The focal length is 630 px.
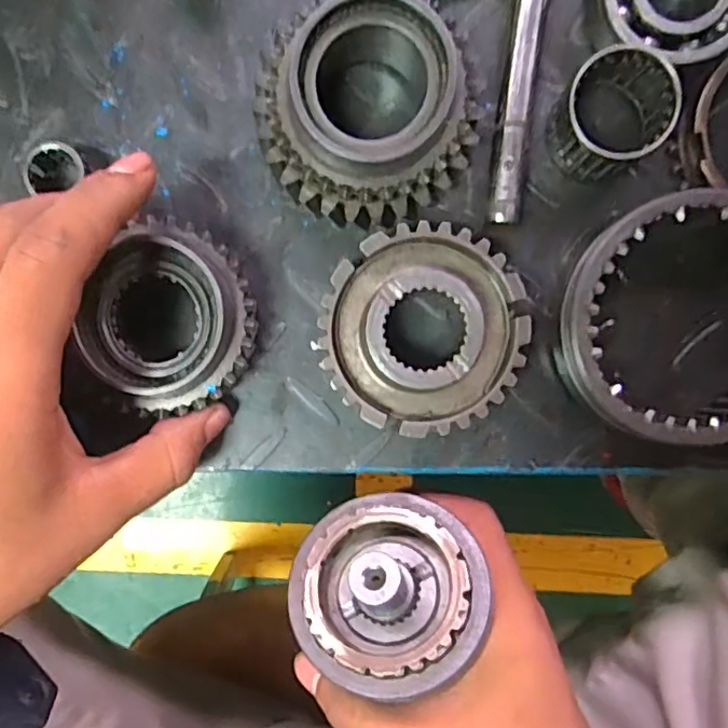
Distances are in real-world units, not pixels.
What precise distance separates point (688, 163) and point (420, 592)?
0.175 metres

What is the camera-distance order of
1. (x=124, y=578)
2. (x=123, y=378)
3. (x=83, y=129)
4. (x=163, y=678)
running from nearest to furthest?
(x=123, y=378) → (x=83, y=129) → (x=163, y=678) → (x=124, y=578)

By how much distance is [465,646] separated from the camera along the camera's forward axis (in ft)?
0.643

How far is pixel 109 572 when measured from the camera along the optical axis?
2.943 ft

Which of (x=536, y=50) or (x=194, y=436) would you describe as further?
(x=536, y=50)

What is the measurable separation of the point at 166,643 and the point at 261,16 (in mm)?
455

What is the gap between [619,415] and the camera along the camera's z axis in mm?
217

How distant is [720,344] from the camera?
241 millimetres

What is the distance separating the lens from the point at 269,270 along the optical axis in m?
0.236

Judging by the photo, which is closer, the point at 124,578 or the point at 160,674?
the point at 160,674

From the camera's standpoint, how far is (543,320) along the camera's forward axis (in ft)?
0.783

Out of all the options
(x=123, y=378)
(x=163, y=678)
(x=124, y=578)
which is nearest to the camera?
(x=123, y=378)

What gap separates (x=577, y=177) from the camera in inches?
9.58

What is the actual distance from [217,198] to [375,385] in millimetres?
89

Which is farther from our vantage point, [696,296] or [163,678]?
[163,678]

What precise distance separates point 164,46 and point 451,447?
0.577ft

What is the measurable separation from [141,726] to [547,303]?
1.064 ft

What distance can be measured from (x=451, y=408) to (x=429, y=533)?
1.72 inches

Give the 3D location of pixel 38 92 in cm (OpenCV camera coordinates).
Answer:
(-11.8, -9.6, 23.3)

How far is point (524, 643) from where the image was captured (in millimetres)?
216

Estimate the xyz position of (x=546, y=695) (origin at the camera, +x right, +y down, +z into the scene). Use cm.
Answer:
(6.3, 11.5, 21.2)

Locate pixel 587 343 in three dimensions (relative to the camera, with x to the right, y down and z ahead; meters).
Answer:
(0.072, -0.005, 0.217)

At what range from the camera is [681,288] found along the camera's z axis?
24.0 cm
